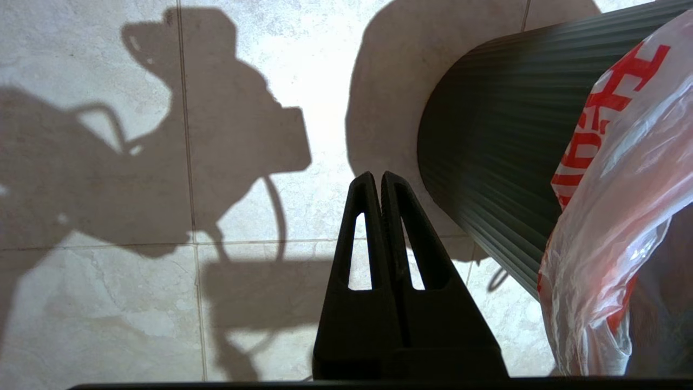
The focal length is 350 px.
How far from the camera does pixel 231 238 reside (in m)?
0.346

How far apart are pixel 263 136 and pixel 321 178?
0.219ft

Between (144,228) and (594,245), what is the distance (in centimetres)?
34.3

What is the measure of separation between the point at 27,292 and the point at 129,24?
0.862 feet

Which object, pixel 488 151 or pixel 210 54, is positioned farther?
pixel 210 54

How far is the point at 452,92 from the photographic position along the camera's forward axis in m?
0.292

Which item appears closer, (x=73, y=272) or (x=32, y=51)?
(x=32, y=51)

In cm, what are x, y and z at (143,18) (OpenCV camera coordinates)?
(-15.5, -13.8, 27.0)

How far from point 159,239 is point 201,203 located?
2.14 inches

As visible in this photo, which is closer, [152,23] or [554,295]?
[554,295]

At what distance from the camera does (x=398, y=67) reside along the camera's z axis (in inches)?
12.76

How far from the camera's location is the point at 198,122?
30.5 centimetres

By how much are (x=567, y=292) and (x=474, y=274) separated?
1.106ft

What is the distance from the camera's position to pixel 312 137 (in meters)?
0.329

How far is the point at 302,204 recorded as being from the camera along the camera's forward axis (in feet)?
1.145

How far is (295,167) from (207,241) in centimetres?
11.4

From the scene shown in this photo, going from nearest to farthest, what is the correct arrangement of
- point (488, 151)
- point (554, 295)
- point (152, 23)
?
point (554, 295) < point (488, 151) < point (152, 23)

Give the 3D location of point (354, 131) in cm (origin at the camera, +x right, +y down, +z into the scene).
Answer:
(1.0, -6.2, 33.5)

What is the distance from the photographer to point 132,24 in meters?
0.270

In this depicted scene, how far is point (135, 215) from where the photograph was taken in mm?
321

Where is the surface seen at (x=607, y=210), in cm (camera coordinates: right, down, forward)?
(7.9, 0.4, 10.3)

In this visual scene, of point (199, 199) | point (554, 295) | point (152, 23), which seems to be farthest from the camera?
point (199, 199)

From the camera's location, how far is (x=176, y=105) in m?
0.296
